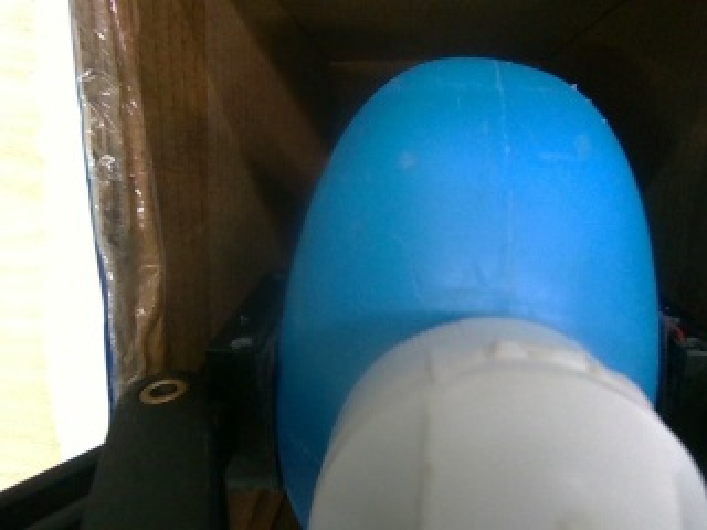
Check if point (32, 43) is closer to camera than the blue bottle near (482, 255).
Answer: no
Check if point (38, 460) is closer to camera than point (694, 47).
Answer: no
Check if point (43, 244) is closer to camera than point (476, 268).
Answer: no
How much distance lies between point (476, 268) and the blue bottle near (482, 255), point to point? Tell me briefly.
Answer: The distance of point (476, 268) from the blue bottle near (482, 255) is about 0.2 centimeters.
